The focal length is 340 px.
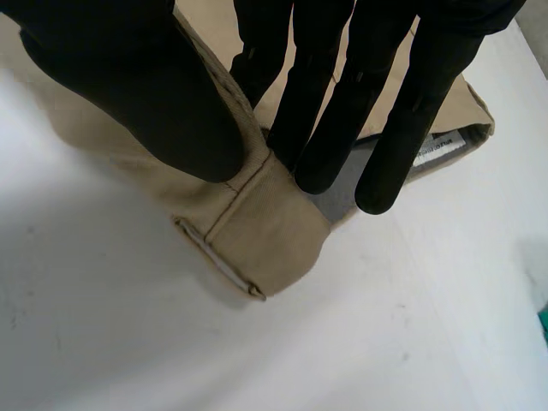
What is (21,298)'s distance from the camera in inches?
5.45

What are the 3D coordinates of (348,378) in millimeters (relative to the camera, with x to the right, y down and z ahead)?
(46, 105, 201)

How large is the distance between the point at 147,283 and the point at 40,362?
50 millimetres

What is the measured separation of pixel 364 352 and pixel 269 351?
6.8cm

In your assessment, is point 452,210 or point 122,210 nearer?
point 122,210

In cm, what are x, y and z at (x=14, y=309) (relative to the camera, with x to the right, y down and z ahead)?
(-10.5, 4.4, 13.7)

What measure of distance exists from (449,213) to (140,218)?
261 mm

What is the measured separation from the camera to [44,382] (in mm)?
135

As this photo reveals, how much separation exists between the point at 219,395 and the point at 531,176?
45.0 centimetres

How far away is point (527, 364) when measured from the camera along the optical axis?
11.50 inches

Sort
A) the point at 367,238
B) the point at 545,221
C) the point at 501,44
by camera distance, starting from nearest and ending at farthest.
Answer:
1. the point at 367,238
2. the point at 545,221
3. the point at 501,44

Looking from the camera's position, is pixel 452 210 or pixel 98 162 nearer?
pixel 98 162

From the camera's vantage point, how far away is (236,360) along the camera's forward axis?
17.2 centimetres

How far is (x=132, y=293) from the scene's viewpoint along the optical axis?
0.158 metres

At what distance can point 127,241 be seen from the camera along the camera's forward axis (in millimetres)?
164

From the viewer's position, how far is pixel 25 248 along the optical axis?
0.470 feet

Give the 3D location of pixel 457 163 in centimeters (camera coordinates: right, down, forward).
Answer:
(18.6, -4.0, 33.5)

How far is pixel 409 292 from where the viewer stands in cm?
24.7

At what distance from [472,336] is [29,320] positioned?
297 mm

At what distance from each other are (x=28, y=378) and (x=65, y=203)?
73 mm

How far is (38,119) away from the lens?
0.526ft

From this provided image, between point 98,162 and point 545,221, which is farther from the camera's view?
point 545,221

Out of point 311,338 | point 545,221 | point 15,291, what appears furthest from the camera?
point 545,221
